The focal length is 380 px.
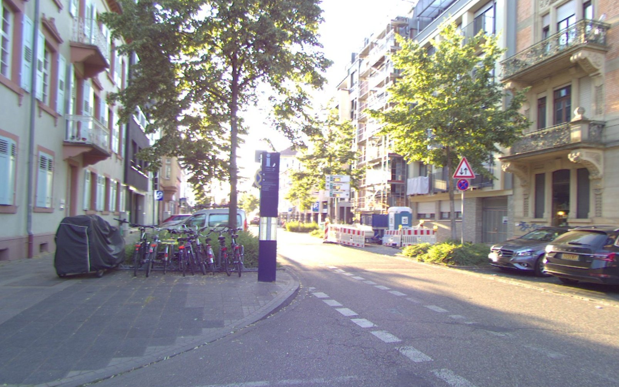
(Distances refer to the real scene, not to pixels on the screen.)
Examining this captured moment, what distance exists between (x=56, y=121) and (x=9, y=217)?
420 centimetres

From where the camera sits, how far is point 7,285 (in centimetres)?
667

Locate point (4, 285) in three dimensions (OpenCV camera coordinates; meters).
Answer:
(-5.29, 1.53, 6.63)

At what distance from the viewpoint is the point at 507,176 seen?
19.6 m

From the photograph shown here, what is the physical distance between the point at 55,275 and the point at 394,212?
18.2m

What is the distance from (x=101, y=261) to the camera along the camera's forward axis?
822 cm

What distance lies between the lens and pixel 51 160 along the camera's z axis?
505 inches

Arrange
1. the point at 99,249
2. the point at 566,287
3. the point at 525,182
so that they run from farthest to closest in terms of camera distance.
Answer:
1. the point at 525,182
2. the point at 566,287
3. the point at 99,249

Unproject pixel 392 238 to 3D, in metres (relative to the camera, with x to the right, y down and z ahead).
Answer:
(4.92, 2.55, 22.14)

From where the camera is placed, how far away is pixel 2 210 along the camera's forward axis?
986cm

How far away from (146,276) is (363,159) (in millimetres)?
27008

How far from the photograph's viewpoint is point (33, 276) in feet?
24.8

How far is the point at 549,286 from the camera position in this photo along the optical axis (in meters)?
8.99

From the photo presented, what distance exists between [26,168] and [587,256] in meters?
14.6

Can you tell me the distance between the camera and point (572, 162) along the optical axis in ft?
53.2

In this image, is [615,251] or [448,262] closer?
[615,251]

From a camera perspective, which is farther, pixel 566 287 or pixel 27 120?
pixel 27 120

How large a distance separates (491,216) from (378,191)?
1186 cm

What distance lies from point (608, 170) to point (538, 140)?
2887 millimetres

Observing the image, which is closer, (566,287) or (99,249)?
(99,249)

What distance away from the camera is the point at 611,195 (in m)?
14.5

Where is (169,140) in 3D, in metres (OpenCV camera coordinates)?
(-4.48, -1.61, 12.34)

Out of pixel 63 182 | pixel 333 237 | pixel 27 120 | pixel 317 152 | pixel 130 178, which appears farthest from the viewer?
pixel 317 152
